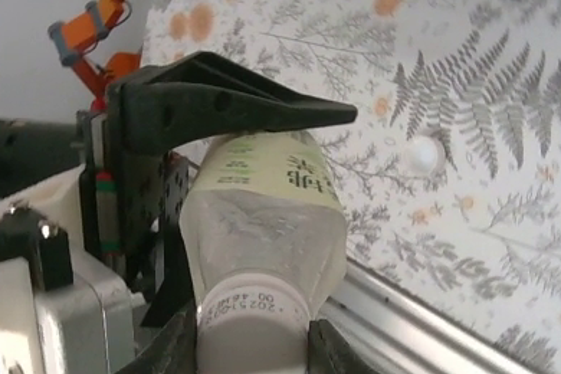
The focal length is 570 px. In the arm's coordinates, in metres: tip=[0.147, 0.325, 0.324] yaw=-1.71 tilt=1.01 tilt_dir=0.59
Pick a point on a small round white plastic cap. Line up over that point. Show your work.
Small round white plastic cap: at (425, 151)
Spot straight below the gripper: (253, 326)
Gap right in the image ≈ -0.136 m (measured in the arm's xy plane; from this camera angle, the point appears right of the landing spot)
Gap up in the image ≈ 0.045 m
Image right, in the arm's axes = (cos(yaw), sin(yaw)) = (cos(-1.71), sin(-1.71)) = (-0.139, -0.990)
Image up, in the arm's axes = (-sin(yaw), cos(yaw)) = (0.990, -0.139)
Move = gap right · image right + gap up · image up = -0.136 · (-0.139, -0.990) + 0.045 · (0.990, -0.139) = (0.063, 0.128) m
Target = tip + move = (0.147, 0.325) + (0.063, 0.128) = (0.210, 0.453) m
Length of the move = √(0.063² + 0.128²) = 0.143 m
Already lined up (within 0.02 m)? 0.143 ≥ 0.02, so no
